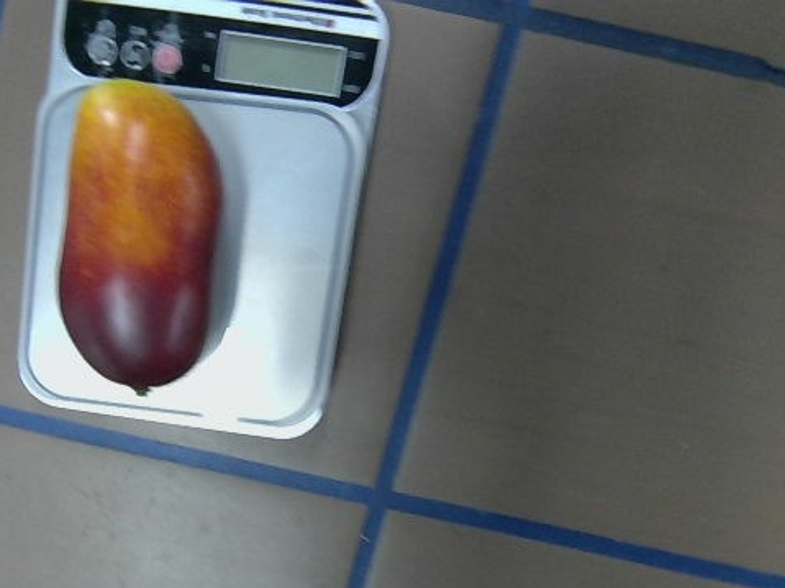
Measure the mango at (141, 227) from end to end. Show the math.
True size ≈ 12.2 cm
Opposite edges: (125, 384), (156, 86)
Size in the image = √((156 − 125)² + (384 − 86)²) = 300 px
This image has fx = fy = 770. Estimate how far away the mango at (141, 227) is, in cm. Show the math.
Distance = focal length × true size ÷ size in the image = 770 × 12.2 ÷ 300 = 31.3 cm
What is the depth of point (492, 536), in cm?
39.7
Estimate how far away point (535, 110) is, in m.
0.35
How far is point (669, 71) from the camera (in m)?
0.35
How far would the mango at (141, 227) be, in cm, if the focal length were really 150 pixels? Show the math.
Distance = focal length × true size ÷ size in the image = 150 × 12.2 ÷ 300 = 6.1 cm
